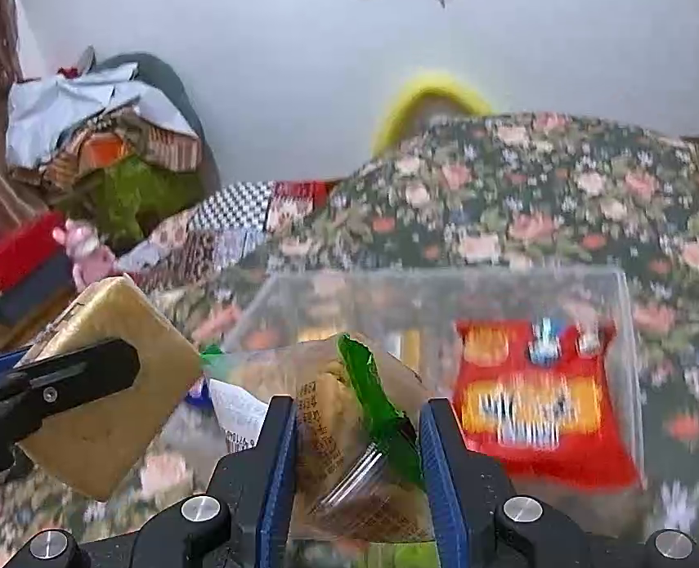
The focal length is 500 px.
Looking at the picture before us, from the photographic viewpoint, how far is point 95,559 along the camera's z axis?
0.066 metres

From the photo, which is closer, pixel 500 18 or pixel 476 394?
pixel 476 394

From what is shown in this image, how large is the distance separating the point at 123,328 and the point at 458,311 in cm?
23.4

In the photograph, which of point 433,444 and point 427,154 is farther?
point 427,154

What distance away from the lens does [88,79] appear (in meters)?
1.655

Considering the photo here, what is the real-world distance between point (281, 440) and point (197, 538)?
34 mm

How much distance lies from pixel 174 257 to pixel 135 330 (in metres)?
1.118

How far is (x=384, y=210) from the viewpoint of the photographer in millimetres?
665

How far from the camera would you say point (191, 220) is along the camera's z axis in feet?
4.133

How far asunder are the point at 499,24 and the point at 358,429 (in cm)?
155.8

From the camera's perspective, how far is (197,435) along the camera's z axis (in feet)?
1.230

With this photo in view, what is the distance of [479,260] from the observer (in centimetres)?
55.8

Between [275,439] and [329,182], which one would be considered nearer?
[275,439]

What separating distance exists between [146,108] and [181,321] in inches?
52.38

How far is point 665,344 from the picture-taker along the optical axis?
1.097 ft

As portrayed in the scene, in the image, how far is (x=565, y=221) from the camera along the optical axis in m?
0.576

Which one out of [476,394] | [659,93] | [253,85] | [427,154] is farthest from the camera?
[253,85]

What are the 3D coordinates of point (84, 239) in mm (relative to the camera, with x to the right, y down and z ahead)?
(-645, -111, 1111)

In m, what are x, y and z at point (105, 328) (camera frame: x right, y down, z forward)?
(-0.088, 0.016, 0.168)

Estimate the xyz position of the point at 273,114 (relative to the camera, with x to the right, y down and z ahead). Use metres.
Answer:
(-0.277, -0.618, 1.755)

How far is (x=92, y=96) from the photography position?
1.590 m

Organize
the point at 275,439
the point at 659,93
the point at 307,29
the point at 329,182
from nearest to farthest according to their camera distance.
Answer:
the point at 275,439 < the point at 329,182 < the point at 659,93 < the point at 307,29

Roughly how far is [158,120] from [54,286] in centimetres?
76.0
